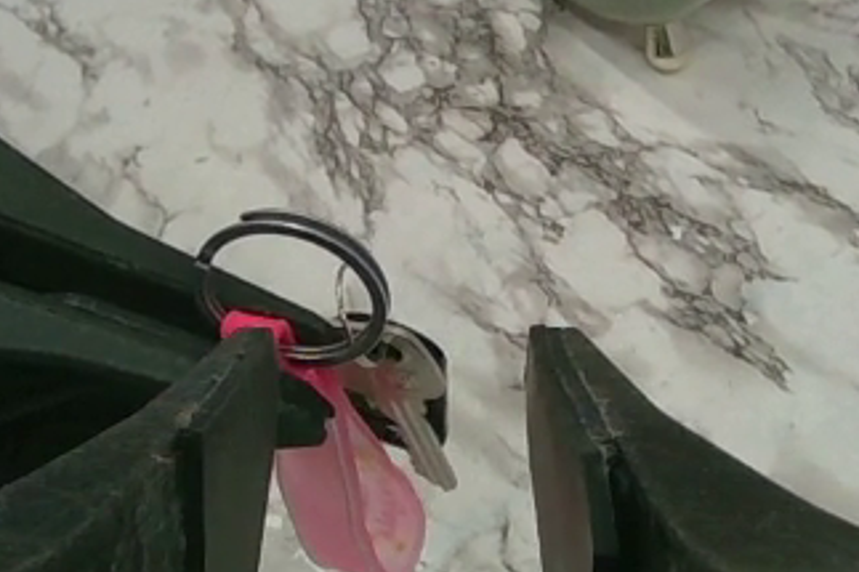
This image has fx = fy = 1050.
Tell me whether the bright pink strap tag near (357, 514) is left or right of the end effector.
The lateral correction needed for the bright pink strap tag near (357, 514) is to the left.
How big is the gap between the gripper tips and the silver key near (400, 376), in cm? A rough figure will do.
The silver key near (400, 376) is located 3 cm from the end effector's fingertips.
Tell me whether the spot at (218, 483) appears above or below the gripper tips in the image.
In the image, the spot at (218, 483) is below the gripper tips.
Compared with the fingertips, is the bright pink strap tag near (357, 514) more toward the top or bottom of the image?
The bright pink strap tag near (357, 514) is nearer the bottom of the image than the fingertips.
